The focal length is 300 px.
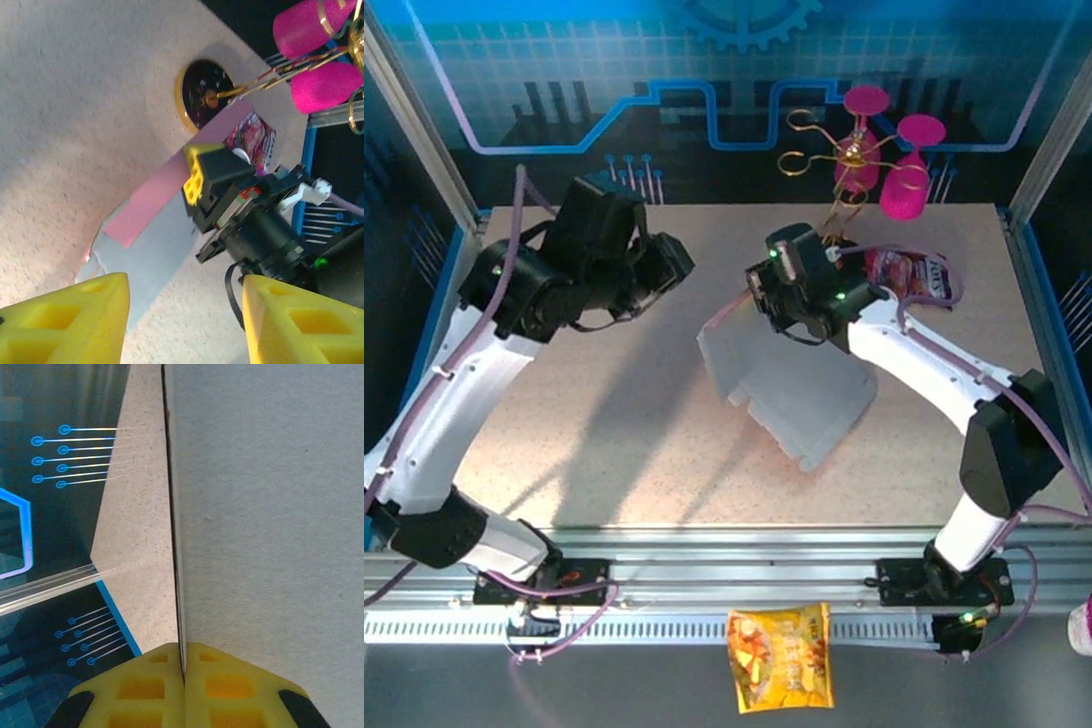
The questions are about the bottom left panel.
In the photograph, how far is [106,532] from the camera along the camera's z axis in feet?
2.095

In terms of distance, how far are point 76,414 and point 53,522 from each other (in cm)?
23.8

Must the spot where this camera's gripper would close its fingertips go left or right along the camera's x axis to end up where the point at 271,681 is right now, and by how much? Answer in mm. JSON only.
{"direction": "right", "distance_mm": 19}

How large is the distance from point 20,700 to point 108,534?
380 millimetres

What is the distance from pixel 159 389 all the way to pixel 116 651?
1.906ft

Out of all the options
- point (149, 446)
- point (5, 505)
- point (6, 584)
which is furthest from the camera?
point (6, 584)

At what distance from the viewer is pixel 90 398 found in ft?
1.398

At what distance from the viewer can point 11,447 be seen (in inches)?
16.56

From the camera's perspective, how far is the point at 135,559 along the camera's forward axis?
56.0 centimetres

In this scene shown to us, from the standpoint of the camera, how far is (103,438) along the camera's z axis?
0.492m

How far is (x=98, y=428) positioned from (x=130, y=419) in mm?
60

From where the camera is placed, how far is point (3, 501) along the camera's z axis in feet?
1.592

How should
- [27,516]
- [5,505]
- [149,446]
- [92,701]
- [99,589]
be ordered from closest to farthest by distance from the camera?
[92,701] → [149,446] → [5,505] → [27,516] → [99,589]

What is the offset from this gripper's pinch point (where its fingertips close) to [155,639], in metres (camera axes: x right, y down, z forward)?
(-0.053, 0.149, 0.491)

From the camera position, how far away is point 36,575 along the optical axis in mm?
698

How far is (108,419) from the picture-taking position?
46.9 cm

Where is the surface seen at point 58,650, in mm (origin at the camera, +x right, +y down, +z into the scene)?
(-282, 239, 671)

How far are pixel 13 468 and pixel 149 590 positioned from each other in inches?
11.73

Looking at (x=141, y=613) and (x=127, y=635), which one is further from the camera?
(x=127, y=635)

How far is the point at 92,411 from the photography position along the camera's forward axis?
444 millimetres

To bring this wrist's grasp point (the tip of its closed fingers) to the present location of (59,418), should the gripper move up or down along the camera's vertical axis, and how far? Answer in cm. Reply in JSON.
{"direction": "up", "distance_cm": 21.9}

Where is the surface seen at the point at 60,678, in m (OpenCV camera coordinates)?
(-0.265, 0.288, 0.637)

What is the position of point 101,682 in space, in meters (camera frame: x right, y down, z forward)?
(-0.019, 0.031, 0.067)

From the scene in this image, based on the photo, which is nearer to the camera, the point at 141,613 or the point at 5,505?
the point at 5,505

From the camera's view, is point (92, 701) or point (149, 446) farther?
point (149, 446)

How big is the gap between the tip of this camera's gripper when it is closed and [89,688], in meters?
0.035
